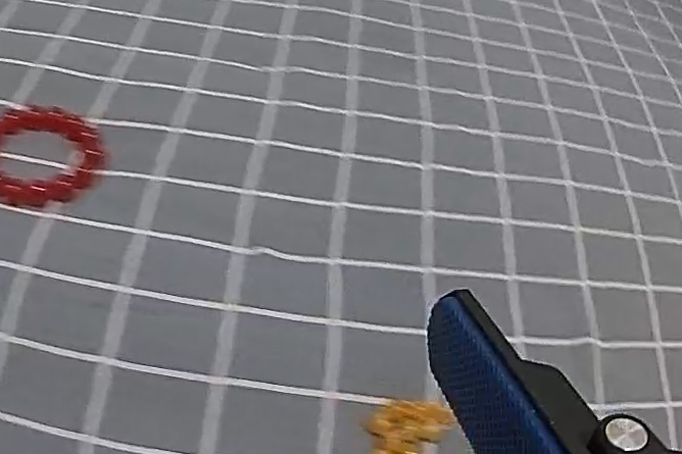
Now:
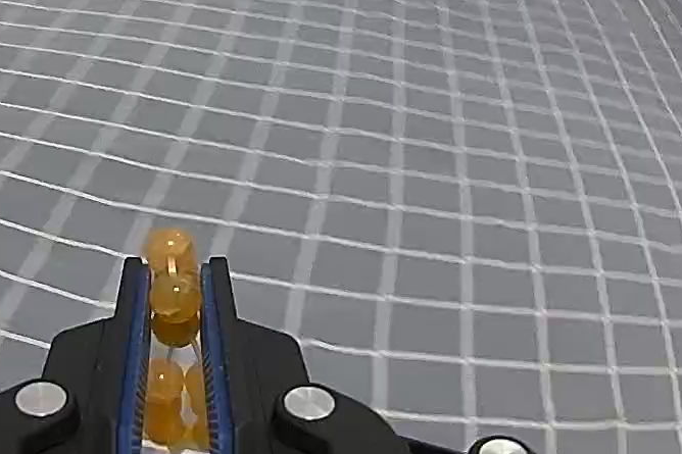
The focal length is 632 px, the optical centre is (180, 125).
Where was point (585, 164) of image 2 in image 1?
[552, 76]
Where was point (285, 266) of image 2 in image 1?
[234, 172]
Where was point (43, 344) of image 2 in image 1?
out of view
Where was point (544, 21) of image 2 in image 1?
out of view
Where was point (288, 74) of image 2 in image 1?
out of view
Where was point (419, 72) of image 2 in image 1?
out of view
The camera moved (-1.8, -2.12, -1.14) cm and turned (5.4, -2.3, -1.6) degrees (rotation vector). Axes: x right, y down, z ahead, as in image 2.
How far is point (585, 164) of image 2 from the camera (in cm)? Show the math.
In image 1: (552, 76)
Lens distortion: too large to triangulate
Depth by eye ≈ 42.5 cm
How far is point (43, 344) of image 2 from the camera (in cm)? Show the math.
In image 1: out of view, so can't triangulate
Depth by eye ≈ 31.0 cm
